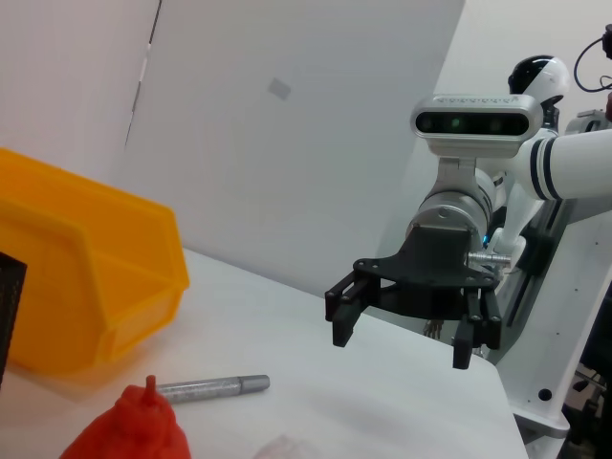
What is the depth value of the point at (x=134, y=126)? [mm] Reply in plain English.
The point at (x=134, y=126) sits 858 millimetres from the camera.
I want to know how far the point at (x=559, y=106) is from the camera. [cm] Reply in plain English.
Relative to the camera, the point at (x=559, y=106) sits at a depth of 227.2 centimetres.
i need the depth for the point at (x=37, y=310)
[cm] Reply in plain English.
The point at (x=37, y=310) is at a depth of 41.2 centimetres.
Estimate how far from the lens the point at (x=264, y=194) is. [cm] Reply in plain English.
In this image, the depth of the point at (x=264, y=194) is roughly 84.0 centimetres.
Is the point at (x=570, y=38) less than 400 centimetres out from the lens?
yes
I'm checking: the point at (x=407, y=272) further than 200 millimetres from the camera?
yes
